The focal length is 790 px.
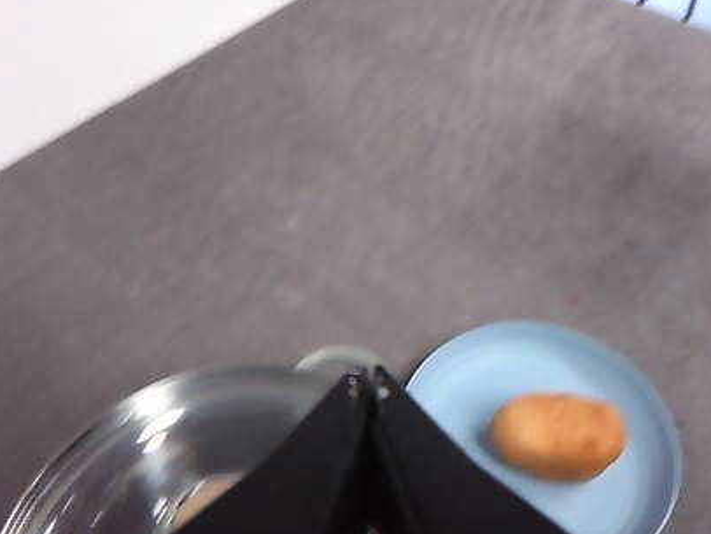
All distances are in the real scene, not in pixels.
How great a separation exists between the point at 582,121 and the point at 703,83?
15.7 cm

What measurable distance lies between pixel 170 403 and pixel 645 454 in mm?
338

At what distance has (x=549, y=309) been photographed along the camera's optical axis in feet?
2.25

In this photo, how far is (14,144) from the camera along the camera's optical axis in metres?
0.83

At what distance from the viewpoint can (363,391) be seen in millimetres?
120

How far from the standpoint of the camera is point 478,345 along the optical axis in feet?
2.12

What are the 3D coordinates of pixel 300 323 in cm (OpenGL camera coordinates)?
(-4.7, -4.8, -68.6)

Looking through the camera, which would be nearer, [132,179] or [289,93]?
[132,179]

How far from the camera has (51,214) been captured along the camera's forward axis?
77.9 centimetres

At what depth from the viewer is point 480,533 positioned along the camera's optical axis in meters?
0.08

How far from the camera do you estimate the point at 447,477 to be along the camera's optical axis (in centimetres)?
9.3

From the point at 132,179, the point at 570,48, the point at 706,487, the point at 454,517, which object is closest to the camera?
the point at 454,517

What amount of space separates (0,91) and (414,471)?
80.3cm

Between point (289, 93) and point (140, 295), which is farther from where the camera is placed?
point (289, 93)

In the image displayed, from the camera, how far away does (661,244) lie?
73.0 cm

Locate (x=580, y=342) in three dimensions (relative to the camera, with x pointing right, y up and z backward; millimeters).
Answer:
(180, -60, -638)

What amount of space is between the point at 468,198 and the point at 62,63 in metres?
0.44
